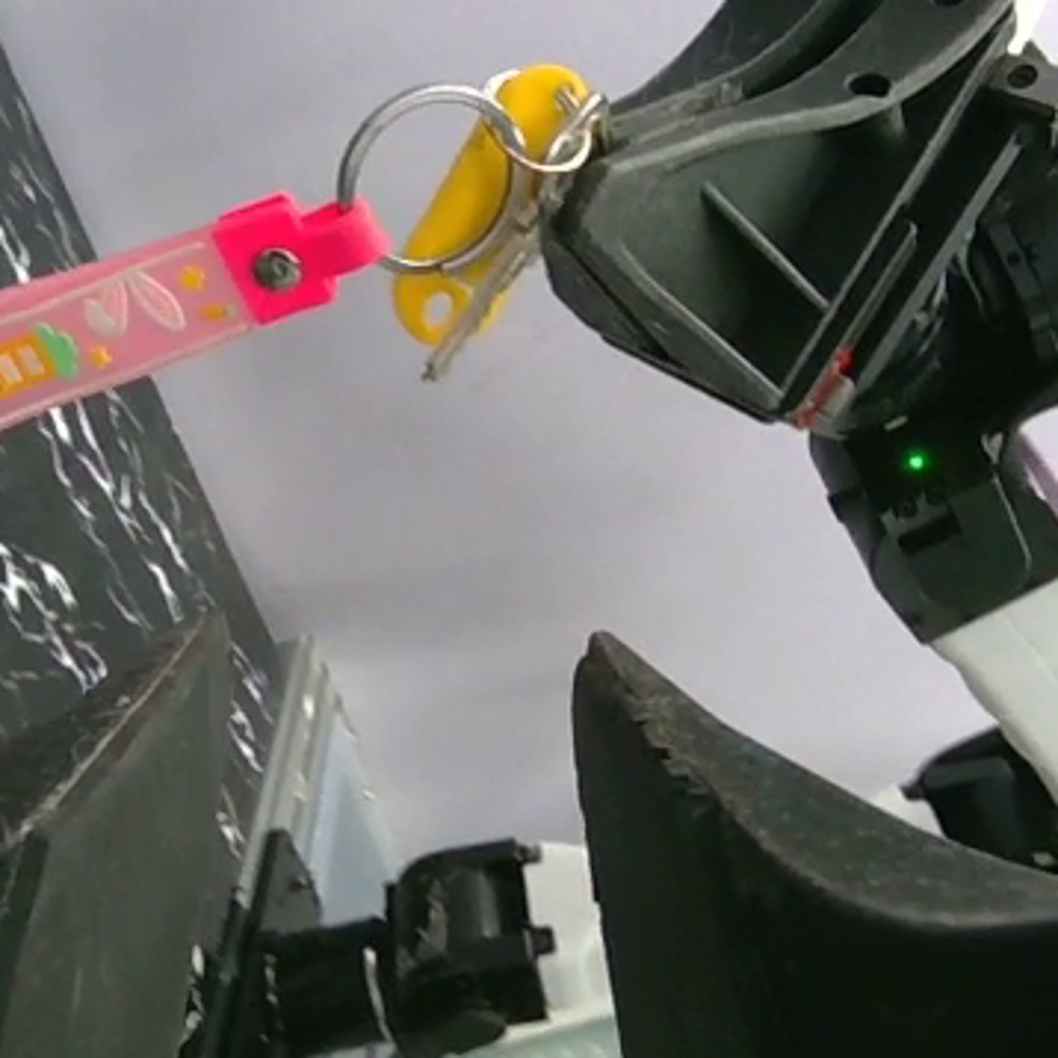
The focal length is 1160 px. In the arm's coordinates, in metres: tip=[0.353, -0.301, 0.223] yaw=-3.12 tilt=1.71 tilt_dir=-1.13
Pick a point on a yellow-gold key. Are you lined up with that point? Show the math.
Yellow-gold key: pixel (495, 190)
Going straight down, the gripper lands: left of the picture
Error right in the picture ≈ -0.042 m (as if seen from straight overhead; perspective puts the point's pixel right of the landing spot)
Error up in the picture ≈ 0.058 m
Picture right, in the arm's axes = (cos(yaw), sin(yaw)) = (cos(-3.12), sin(-3.12)) = (-1.000, -0.022)
Picture up, in the arm's axes = (-sin(yaw), cos(yaw)) = (0.022, -1.000)
Move = error right × picture right + error up × picture up = -0.042 × (-1.000, -0.022) + 0.058 × (0.022, -1.000) = (0.043, -0.057) m
Target = tip + move = (0.353, -0.301) + (0.043, -0.057) = (0.396, -0.358) m
Length of the move = √(0.043² + (-0.057)²) = 0.071 m
Lined up (within 0.02 m)? 0.071 ≥ 0.02, so no
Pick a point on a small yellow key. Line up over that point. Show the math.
Small yellow key: pixel (427, 299)
Going straight down, the gripper lands: left of the picture
Error right in the picture ≈ -0.029 m (as if seen from straight overhead; perspective puts the point's pixel right of the landing spot)
Error up in the picture ≈ 0.057 m
Picture right, in the arm's axes = (cos(yaw), sin(yaw)) = (cos(-3.12), sin(-3.12)) = (-1.000, -0.022)
Picture up, in the arm's axes = (-sin(yaw), cos(yaw)) = (0.022, -1.000)
Move = error right × picture right + error up × picture up = -0.029 × (-1.000, -0.022) + 0.057 × (0.022, -1.000) = (0.030, -0.056) m
Target = tip + move = (0.353, -0.301) + (0.030, -0.056) = (0.383, -0.357) m
Length of the move = √(0.030² + (-0.056)²) = 0.064 m
Lined up to begin with (within 0.02 m)? 0.064 ≥ 0.02, so no
